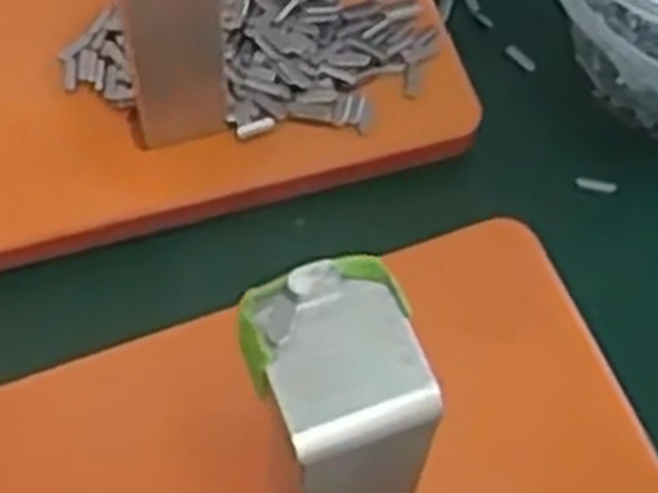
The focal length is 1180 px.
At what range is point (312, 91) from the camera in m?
0.350

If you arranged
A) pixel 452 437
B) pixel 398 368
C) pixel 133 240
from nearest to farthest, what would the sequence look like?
1. pixel 398 368
2. pixel 452 437
3. pixel 133 240

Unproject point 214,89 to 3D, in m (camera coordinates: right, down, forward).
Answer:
(-0.034, -0.046, 0.342)

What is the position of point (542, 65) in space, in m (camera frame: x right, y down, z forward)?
(0.067, -0.057, 0.374)

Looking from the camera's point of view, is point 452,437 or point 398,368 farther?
point 452,437

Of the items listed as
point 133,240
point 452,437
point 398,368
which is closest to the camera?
point 398,368

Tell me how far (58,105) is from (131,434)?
0.340ft

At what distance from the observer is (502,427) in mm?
301

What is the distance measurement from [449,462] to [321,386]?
0.370ft

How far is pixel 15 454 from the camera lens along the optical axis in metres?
0.303

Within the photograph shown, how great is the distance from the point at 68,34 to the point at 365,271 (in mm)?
190

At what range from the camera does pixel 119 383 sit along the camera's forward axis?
1.023ft

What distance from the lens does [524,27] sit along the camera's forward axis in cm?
37.7

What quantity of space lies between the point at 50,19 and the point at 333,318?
20.2cm

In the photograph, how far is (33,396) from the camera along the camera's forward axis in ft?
1.016

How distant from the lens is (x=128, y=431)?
0.307m

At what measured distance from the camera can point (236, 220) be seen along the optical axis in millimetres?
347

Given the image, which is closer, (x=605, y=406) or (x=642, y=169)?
(x=605, y=406)

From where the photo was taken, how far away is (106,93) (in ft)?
1.147

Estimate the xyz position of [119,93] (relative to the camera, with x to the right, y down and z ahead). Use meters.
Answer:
(-0.062, -0.046, 0.349)

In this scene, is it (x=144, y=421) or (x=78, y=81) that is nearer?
(x=144, y=421)

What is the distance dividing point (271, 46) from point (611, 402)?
0.141 meters

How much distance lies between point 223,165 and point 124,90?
3.9 centimetres
